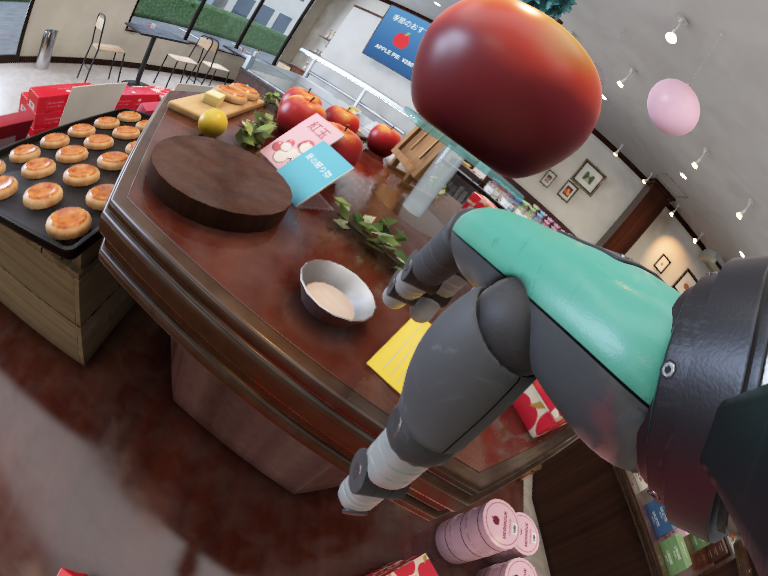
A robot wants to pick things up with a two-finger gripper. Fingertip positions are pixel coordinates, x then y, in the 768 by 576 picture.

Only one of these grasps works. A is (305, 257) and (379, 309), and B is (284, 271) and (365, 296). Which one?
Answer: B

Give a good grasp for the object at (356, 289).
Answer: [[289, 272], [371, 328]]

